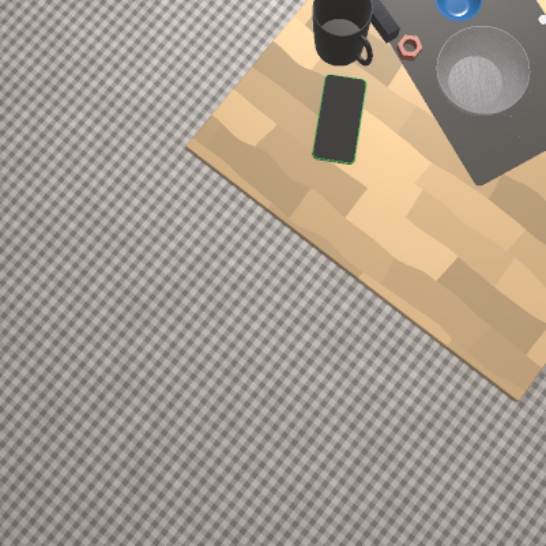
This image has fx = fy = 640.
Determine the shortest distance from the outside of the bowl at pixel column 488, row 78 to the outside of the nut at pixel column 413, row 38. 4.0 centimetres
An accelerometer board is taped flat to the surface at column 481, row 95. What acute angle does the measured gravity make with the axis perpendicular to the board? 0°
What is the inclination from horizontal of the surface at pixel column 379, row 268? 0°
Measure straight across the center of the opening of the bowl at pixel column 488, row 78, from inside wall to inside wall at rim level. 15.8 centimetres
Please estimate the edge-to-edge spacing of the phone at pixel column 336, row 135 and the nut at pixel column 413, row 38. 7.8 centimetres
